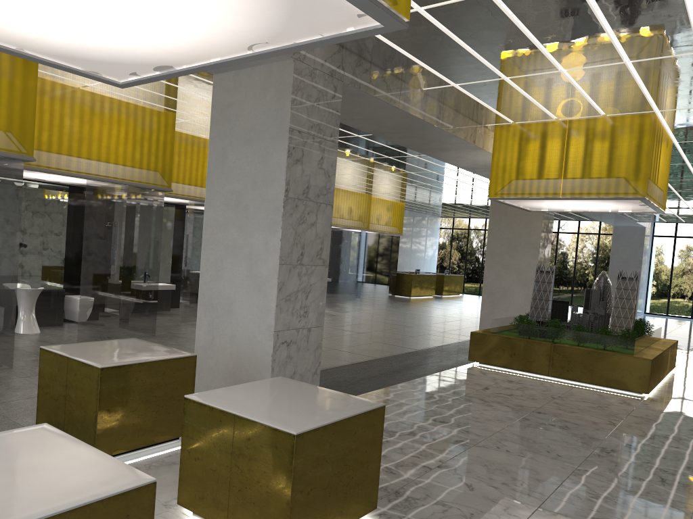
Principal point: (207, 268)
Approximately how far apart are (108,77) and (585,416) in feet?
32.9

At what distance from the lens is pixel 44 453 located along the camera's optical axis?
380 centimetres

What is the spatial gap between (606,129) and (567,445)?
7.48 m

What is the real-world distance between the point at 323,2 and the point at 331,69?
19.3 ft

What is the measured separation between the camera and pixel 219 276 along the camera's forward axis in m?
9.33

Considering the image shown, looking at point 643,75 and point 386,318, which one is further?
point 386,318

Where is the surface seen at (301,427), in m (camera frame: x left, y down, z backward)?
(-0.78, 1.31, -4.74)

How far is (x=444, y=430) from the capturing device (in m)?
8.81

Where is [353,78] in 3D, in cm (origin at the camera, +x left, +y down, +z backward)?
(-246, -315, -958)

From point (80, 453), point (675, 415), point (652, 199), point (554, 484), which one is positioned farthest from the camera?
point (652, 199)

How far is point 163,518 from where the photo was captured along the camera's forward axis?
541 centimetres

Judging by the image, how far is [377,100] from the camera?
10336 millimetres

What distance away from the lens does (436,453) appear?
7774 mm

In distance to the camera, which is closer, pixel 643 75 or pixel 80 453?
pixel 80 453

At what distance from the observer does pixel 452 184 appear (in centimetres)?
2525

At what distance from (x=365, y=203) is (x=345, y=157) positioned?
1243 cm

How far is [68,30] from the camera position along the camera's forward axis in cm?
440

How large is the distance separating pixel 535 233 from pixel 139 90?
44.5 ft

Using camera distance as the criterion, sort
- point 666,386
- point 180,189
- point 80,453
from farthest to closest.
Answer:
point 180,189
point 666,386
point 80,453

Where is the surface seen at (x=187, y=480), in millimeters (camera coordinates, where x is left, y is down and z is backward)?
(180, 1990, -5416)

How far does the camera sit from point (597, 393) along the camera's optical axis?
40.1ft

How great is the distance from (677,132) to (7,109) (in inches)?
578

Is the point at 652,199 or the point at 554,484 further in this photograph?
the point at 652,199
